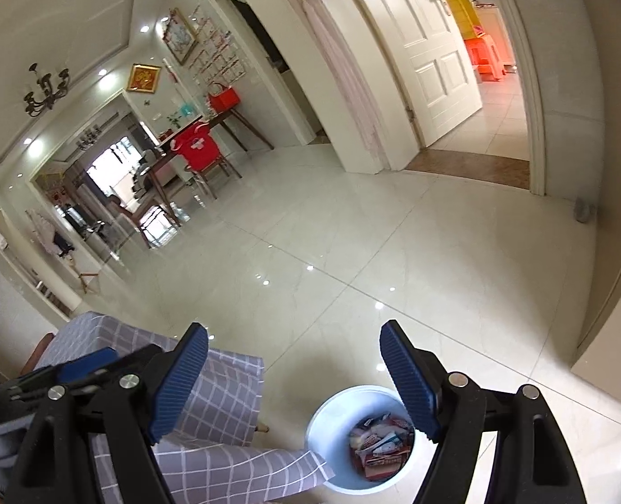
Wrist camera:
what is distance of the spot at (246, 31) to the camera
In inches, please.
74.5 inches.
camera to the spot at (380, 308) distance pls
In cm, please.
97.1 centimeters.
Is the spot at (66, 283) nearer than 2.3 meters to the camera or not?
Nope.
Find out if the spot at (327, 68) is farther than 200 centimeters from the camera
Nope.
